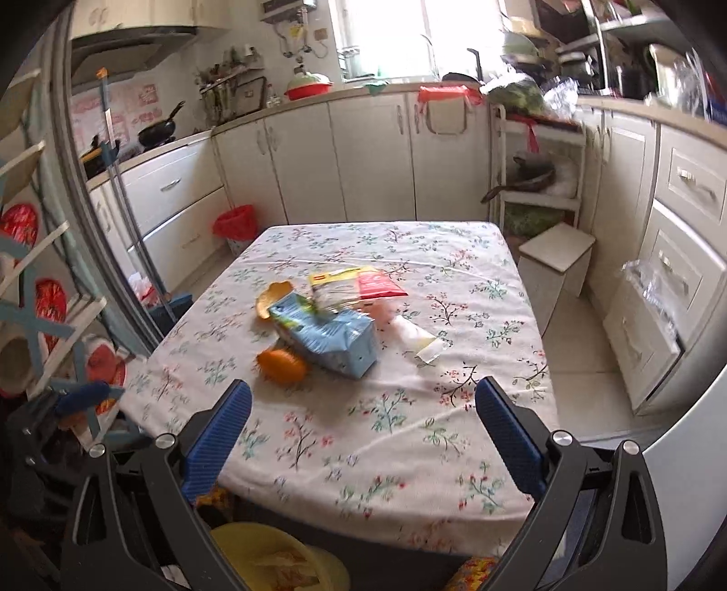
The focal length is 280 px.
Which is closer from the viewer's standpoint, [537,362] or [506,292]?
[537,362]

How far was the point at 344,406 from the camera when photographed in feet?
0.79

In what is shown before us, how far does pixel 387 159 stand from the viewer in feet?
3.90

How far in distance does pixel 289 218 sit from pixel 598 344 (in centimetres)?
160.7

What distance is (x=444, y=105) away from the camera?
2.804 ft

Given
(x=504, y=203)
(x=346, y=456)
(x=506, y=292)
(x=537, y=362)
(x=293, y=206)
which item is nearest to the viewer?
(x=346, y=456)

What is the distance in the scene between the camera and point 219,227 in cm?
137.5

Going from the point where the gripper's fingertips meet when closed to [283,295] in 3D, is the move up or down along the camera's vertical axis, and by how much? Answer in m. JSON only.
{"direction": "up", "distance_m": 0.049}

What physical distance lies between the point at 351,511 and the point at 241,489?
0.10 m

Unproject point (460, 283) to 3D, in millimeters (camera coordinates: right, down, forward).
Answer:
(131, -28, 361)

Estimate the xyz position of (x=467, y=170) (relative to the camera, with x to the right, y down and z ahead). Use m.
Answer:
(0.472, -0.608, 1.107)

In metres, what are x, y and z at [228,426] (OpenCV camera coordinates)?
(-0.049, 0.044, 0.086)

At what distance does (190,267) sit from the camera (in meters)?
1.28

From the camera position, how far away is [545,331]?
0.79 metres

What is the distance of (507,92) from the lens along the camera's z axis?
67.0 cm

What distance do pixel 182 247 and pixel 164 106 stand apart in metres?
1.23

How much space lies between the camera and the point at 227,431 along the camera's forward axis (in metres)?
0.08

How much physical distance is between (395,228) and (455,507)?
464mm

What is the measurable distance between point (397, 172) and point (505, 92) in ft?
2.13

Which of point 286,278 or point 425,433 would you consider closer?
point 425,433

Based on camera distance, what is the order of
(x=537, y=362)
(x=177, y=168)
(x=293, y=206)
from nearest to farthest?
(x=537, y=362) → (x=177, y=168) → (x=293, y=206)

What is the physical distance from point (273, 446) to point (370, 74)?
6.385 ft

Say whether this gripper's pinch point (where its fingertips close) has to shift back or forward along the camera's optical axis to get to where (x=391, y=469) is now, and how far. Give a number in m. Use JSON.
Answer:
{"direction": "forward", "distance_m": 0.056}

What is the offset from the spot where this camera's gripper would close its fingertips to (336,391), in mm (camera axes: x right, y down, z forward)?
(-26, 45, 125)

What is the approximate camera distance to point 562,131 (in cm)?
66.6

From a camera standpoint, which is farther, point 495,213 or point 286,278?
point 495,213

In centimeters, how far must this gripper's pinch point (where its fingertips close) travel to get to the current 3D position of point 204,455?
8.1
